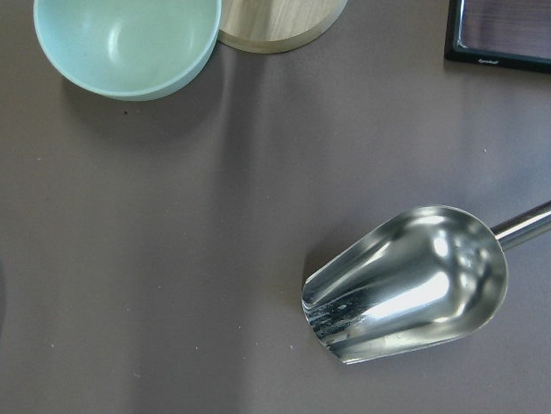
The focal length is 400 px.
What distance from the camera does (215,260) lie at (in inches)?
12.87

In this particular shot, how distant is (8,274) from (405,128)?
345 mm

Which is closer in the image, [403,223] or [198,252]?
[403,223]

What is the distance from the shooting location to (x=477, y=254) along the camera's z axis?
0.948 ft

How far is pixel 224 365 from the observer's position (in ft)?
1.048

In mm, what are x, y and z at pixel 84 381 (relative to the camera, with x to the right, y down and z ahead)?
(-150, 137, 320)

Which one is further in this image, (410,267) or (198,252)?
(198,252)

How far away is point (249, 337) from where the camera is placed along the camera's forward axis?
0.321 meters

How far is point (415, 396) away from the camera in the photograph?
1.036 feet

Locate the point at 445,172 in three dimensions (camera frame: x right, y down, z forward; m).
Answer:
(0.139, -0.028, 0.331)

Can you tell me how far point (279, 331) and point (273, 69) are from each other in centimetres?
21.5

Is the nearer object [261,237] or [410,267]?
[410,267]

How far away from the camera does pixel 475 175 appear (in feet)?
1.086

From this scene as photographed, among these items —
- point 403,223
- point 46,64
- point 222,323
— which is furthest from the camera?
point 46,64

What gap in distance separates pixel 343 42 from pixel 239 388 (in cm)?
29.5

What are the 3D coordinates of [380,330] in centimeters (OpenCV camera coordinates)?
(7.9, 9.2, 30.3)

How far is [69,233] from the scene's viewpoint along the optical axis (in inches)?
13.00

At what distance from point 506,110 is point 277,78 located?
0.633 feet

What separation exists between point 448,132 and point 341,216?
11.3cm

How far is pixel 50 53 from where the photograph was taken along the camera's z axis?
0.947 feet

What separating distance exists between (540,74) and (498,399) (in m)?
0.268

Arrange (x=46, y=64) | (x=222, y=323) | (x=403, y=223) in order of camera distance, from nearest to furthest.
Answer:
(x=403, y=223) → (x=222, y=323) → (x=46, y=64)

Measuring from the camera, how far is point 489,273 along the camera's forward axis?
0.938 feet
